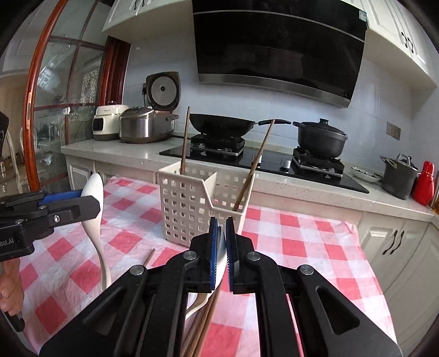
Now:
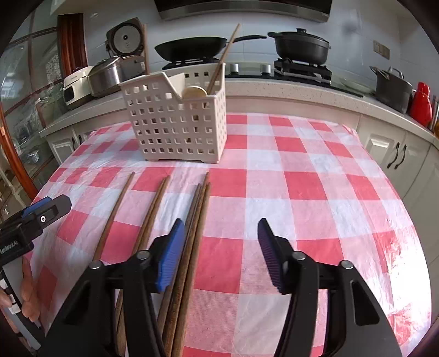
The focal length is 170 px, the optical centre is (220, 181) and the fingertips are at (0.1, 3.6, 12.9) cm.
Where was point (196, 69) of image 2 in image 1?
[228, 172]
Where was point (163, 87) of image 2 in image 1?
[199, 192]
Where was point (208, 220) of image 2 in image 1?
[217, 309]
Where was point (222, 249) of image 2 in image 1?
[225, 333]
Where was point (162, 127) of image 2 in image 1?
[189, 222]
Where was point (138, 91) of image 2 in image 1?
[175, 186]
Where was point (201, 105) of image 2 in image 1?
[228, 216]
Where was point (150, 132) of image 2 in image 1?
[177, 221]
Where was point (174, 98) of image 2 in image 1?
[207, 205]
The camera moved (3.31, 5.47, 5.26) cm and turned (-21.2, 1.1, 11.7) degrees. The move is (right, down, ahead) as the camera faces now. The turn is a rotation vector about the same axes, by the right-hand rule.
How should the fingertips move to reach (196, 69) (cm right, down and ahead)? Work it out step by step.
In image 1: (228, 172)
Lens distortion: too large to triangulate
Depth ≈ 23.3 cm
Right of the camera ≈ -3.9 cm
Down from the camera ≈ -18.5 cm
From the fingertips = (right, down, depth) - fingertips = (-3.9, -18.5, 23.3) - (0.1, 3.6, 12.9) = (-4.0, -22.1, 10.4) cm
Between the fingers? no
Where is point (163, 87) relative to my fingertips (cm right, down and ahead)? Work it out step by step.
In image 1: (199, 192)
Lens distortion: too large to triangulate
Depth ≈ 18.9 cm
Right of the camera ≈ -7.5 cm
Down from the camera ≈ -12.3 cm
From the fingertips = (right, down, depth) - fingertips = (-7.5, -12.3, 18.9) - (0.1, 3.6, 12.9) = (-7.6, -15.9, 6.0) cm
Between the fingers? no
